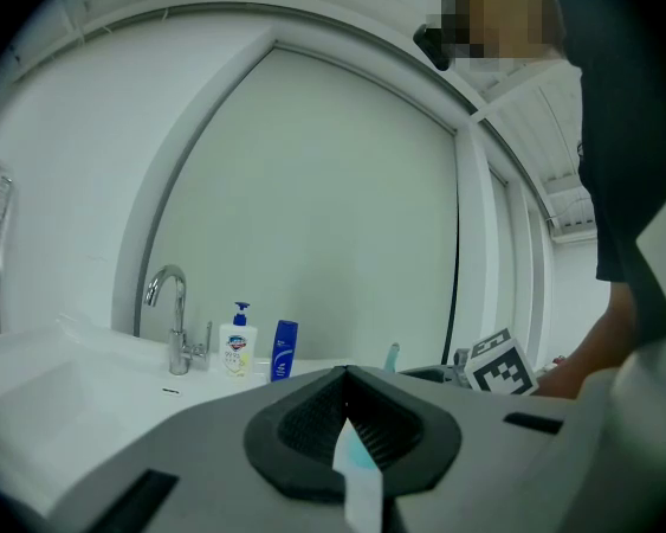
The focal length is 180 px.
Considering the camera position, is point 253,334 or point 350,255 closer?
point 253,334

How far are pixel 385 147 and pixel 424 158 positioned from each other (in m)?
0.314

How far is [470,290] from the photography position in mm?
897

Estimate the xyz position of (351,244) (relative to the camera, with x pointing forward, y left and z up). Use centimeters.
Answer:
(73.4, -7.8, 9.1)

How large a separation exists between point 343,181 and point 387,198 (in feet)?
0.766

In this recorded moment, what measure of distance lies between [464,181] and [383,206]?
804 mm

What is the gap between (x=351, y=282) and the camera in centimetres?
72.0

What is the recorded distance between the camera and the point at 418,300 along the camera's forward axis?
834 mm

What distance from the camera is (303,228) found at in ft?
2.198

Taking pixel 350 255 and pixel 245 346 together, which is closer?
pixel 245 346

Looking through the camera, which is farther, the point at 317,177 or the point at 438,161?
the point at 438,161

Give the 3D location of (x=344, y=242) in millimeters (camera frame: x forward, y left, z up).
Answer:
(723, -48, 100)

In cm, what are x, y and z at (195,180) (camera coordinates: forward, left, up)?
(54.4, 51.2, 32.3)

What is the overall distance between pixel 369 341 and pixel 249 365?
0.514m

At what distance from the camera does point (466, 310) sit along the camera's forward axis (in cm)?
88.7

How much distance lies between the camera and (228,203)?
58.3 centimetres

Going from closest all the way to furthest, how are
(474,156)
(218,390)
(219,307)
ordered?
(218,390), (219,307), (474,156)

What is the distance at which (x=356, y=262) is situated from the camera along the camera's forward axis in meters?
0.734

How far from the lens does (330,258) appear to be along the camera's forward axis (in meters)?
0.697

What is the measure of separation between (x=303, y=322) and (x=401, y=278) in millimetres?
490

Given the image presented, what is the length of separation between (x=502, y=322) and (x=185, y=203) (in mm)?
2174

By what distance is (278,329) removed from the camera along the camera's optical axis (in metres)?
0.424

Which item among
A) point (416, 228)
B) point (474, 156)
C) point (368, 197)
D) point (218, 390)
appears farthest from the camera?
point (474, 156)
